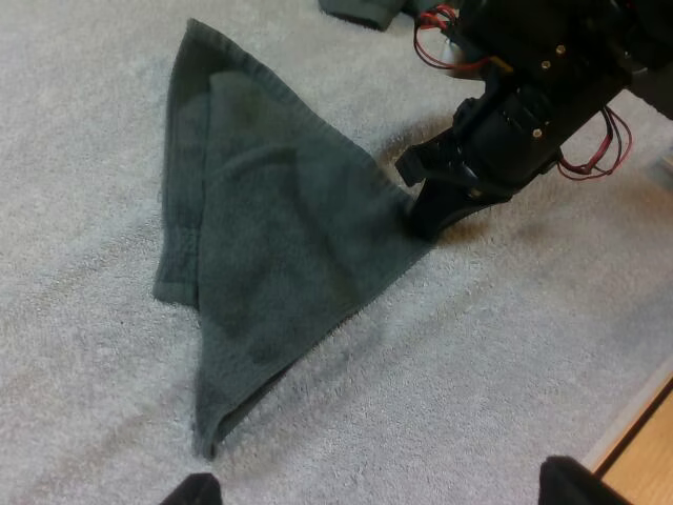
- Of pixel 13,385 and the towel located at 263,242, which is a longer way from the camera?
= towel located at 263,242
